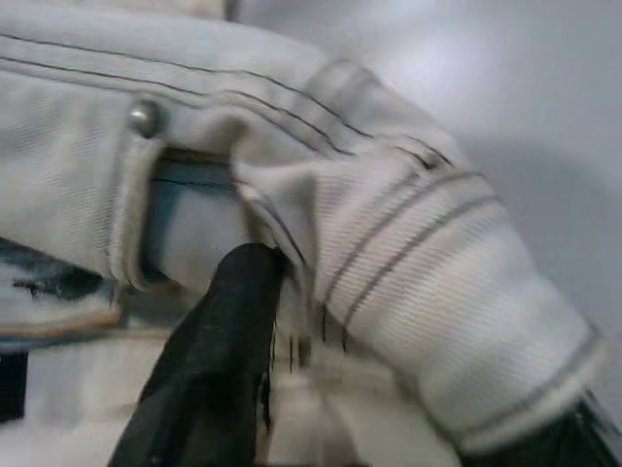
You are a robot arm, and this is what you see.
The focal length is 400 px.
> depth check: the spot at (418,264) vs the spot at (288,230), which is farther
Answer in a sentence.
Of the spot at (418,264) and the spot at (288,230), the one farther from the camera is the spot at (288,230).
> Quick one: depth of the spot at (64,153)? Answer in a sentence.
The distance from the camera to the spot at (64,153) comes out to 94mm.
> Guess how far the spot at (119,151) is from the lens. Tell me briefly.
Measured from the camera, the spot at (119,151) is 90mm away.
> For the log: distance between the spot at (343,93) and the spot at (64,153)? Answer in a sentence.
The distance of the spot at (343,93) from the spot at (64,153) is about 67mm.
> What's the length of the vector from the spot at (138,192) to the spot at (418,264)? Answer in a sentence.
Going straight from the spot at (138,192) to the spot at (418,264) covers 66mm.
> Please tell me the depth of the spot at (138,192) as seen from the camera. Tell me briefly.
The depth of the spot at (138,192) is 92mm.
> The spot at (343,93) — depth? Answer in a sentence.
The z-distance from the camera to the spot at (343,93) is 85mm.
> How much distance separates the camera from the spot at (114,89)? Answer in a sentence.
From the viewpoint of this photo, the spot at (114,89) is 93mm away.
